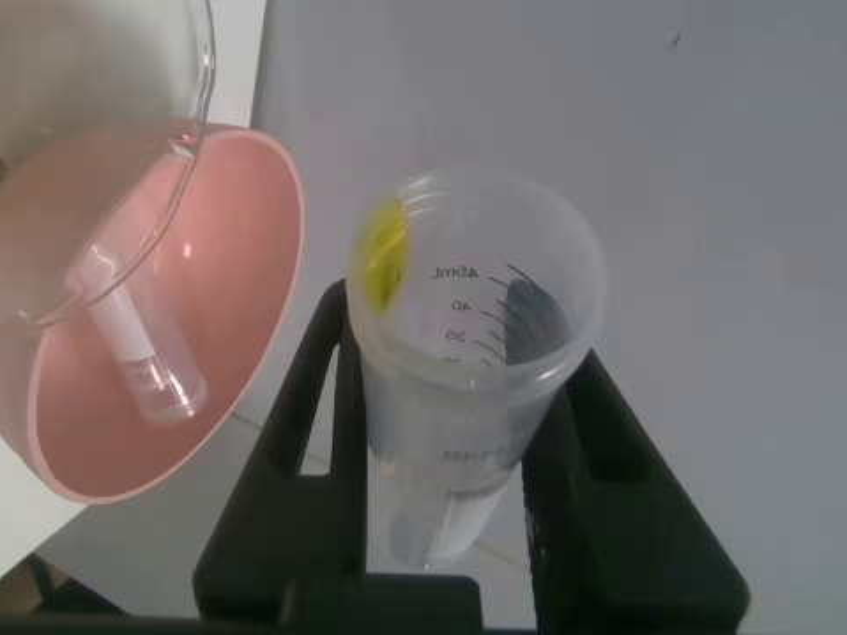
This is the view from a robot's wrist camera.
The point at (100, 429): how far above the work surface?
0.048 m
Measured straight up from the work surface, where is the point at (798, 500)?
0.352 m
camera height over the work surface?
0.182 m
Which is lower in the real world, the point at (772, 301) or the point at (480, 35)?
the point at (480, 35)
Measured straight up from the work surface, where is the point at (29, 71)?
0.000 m
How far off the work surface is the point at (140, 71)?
0.000 m
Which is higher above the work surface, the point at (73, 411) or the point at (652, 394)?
the point at (652, 394)
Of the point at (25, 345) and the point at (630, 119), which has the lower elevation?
the point at (25, 345)
